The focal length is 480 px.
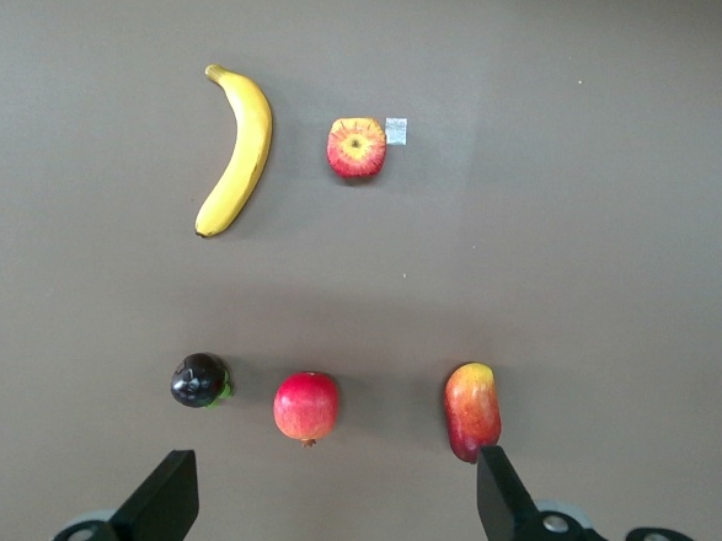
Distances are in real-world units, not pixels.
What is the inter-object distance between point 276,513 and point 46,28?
2.126ft

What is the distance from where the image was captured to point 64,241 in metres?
0.580

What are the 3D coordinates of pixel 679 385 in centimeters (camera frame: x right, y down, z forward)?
(40.0, 14.4, 58.3)

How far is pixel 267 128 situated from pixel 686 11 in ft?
1.563

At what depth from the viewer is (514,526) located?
0.114 m

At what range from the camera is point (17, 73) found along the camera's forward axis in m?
0.549

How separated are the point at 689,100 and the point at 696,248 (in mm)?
171

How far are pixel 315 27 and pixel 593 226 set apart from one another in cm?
39.2

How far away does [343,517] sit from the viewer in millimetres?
630

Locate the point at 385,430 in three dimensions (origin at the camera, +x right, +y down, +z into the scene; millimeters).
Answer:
(32, 206, 607)

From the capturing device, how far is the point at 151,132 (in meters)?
0.556

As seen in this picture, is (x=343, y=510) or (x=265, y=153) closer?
(x=265, y=153)

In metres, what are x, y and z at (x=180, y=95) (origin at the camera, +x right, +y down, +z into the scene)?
(-0.206, -0.200, 0.548)

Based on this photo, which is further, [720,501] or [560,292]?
[720,501]

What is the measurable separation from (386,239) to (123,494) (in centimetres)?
49.0

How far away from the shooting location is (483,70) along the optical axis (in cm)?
53.2

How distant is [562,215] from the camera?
55.5 cm

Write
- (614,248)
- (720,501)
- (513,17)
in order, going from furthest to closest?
(720,501)
(614,248)
(513,17)

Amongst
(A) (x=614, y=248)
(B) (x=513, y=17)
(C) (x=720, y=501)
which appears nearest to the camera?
(B) (x=513, y=17)

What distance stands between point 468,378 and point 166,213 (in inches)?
15.90

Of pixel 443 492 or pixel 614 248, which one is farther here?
pixel 443 492

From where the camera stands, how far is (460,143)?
0.546 metres

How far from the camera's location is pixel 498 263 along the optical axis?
1.860ft
